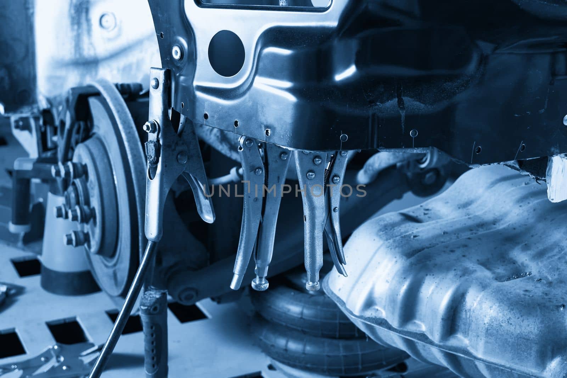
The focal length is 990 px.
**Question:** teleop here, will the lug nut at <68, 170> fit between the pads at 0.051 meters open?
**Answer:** Yep.

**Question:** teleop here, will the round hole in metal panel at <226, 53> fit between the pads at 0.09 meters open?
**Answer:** Yep.

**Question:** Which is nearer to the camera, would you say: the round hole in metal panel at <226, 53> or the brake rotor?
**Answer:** The round hole in metal panel.

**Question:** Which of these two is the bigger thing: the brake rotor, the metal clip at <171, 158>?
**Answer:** The brake rotor.

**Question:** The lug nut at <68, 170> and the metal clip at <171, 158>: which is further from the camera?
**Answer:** The lug nut.

